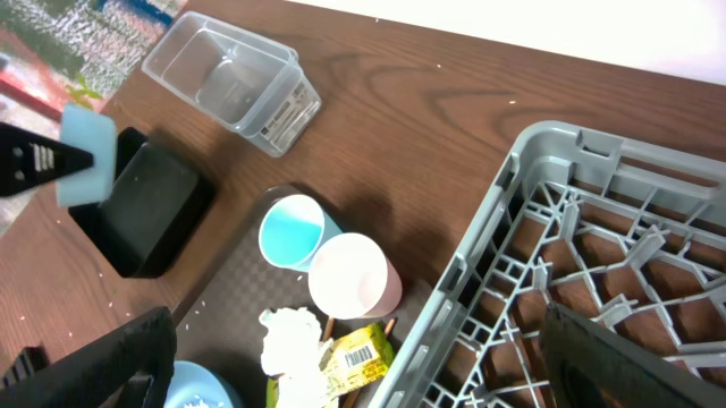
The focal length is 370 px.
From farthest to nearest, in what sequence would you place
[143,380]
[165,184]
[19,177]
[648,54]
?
[165,184], [648,54], [19,177], [143,380]

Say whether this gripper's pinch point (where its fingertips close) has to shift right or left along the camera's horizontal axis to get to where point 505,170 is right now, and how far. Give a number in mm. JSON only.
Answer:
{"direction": "right", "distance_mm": 119}

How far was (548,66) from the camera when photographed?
42.0 centimetres

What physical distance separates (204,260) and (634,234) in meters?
0.503

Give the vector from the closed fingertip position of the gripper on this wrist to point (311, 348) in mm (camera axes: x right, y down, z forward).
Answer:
(-47, 108, 262)

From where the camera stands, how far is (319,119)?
1.757 ft

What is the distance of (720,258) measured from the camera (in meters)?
0.289

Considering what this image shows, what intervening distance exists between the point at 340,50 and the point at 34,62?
63.5cm

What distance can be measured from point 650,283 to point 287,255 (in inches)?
12.98

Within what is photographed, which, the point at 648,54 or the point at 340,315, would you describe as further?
the point at 648,54

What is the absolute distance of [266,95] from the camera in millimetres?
457

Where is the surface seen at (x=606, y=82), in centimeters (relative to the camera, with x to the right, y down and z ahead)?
(26.1, -12.7, 38.6)

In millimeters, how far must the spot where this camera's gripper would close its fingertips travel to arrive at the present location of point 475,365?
273

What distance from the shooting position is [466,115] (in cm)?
44.0

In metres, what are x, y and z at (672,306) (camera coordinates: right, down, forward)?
(0.250, 0.084, 0.291)

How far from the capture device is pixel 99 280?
0.598m

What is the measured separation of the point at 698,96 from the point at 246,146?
548mm

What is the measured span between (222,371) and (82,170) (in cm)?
27.1

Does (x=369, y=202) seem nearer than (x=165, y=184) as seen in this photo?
Yes

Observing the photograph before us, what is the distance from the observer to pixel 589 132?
0.916 ft

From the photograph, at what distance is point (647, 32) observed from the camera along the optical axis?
343 millimetres

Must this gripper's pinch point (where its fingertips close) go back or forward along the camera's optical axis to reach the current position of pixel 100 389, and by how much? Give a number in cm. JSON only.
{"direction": "back", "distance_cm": 3.1}

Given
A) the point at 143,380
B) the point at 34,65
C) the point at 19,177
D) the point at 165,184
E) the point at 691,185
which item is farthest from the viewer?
the point at 34,65

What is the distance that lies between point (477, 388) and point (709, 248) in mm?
219

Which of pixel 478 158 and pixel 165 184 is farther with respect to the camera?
pixel 165 184

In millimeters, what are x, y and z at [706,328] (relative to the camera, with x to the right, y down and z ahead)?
(264, 96, 278)

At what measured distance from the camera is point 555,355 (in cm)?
8.6
